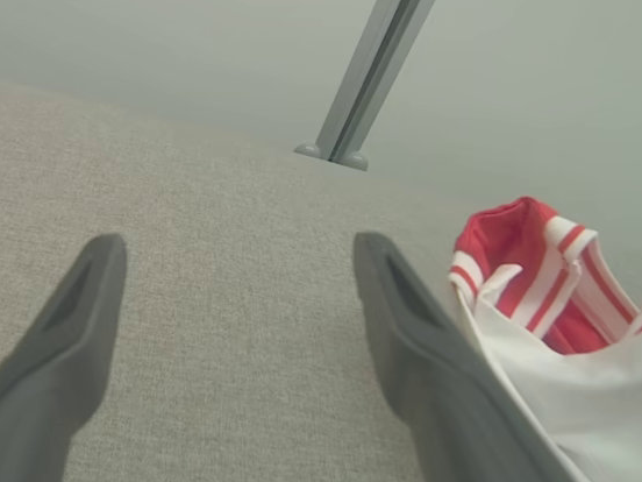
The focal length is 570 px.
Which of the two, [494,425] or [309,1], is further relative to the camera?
[309,1]

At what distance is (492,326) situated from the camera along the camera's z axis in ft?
0.76

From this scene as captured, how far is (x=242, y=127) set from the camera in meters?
0.76

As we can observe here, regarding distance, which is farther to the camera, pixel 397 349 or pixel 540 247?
pixel 540 247

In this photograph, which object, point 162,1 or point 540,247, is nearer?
point 540,247

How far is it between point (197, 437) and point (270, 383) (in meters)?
0.04

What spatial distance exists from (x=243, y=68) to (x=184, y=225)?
45.3 centimetres

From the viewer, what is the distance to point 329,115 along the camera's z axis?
30.74 inches

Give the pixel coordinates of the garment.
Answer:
[622,396]

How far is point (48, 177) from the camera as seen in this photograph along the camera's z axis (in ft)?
1.00

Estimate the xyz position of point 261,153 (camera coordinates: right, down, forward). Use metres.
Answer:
(-0.047, -0.069, 0.445)

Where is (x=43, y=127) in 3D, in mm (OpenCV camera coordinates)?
(-182, -75, 353)

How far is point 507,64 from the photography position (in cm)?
79.0

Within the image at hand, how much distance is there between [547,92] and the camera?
82.3 cm

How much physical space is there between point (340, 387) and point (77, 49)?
0.58 meters

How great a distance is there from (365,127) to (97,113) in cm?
46.7

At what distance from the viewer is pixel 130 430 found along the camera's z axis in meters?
0.21

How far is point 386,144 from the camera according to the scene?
837 mm
